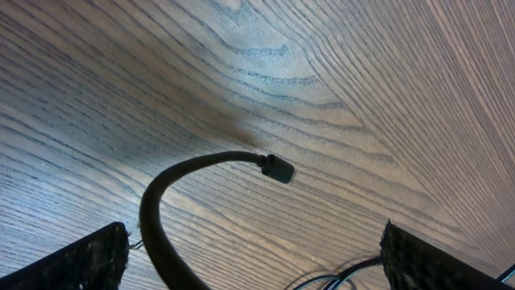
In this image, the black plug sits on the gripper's right.
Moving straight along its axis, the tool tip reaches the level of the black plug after 0.099 metres.
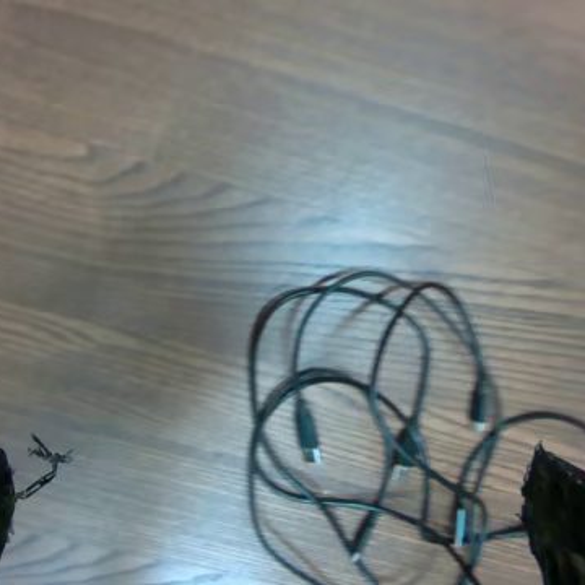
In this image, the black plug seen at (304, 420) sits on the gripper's right.
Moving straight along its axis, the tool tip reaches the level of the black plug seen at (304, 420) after 0.244 metres.
